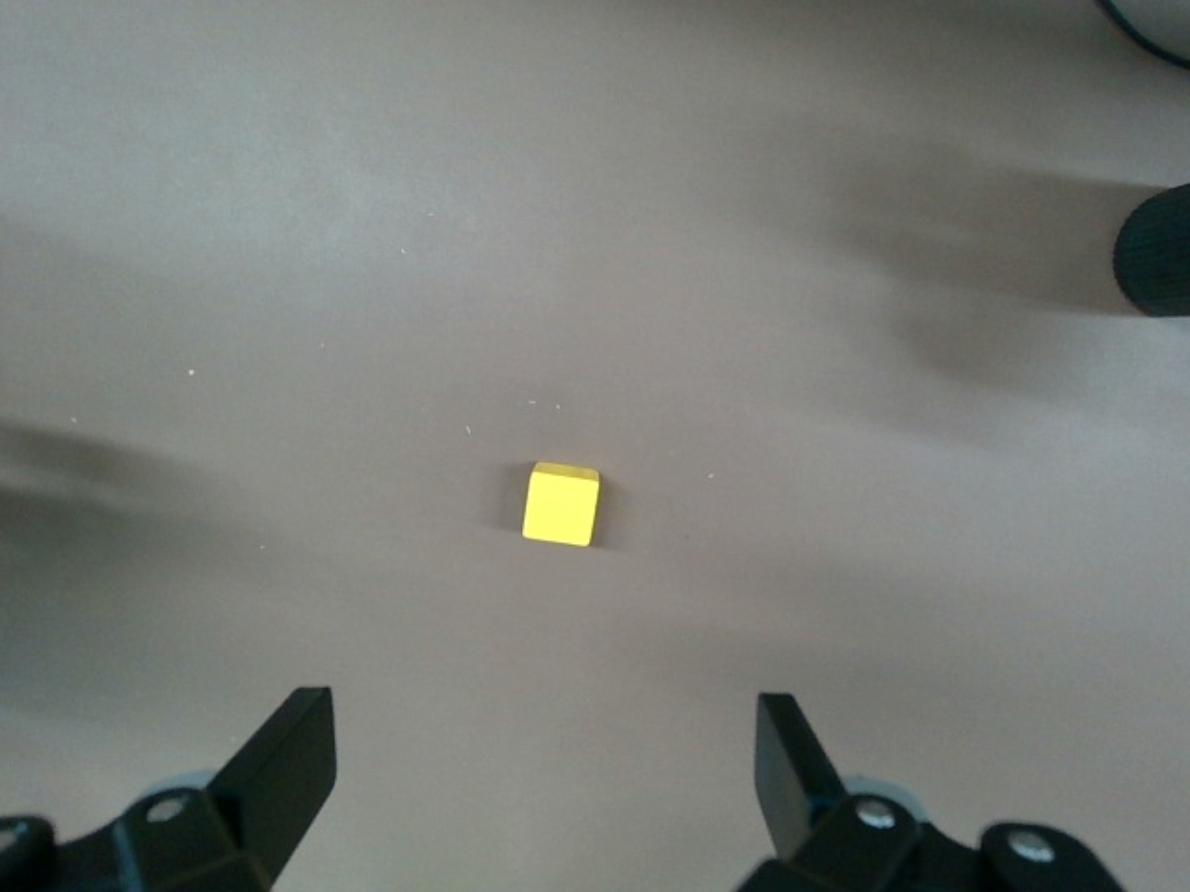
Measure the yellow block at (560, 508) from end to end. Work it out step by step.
True span: about 5.6 cm
Edges: (556, 541), (567, 465)
Span in pixels = sqrt((567 - 556)^2 + (541 - 465)^2) = 77 px
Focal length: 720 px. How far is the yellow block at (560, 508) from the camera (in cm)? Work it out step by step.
Distance from the camera = focal length * true span / span in pixels = 720 * 5.6 / 77 = 52.4 cm
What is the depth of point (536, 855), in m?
0.613
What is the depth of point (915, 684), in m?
0.590
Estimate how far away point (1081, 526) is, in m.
0.570
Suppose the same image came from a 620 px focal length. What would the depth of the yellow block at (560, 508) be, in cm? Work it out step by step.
Distance from the camera = focal length * true span / span in pixels = 620 * 5.6 / 77 = 45.1 cm
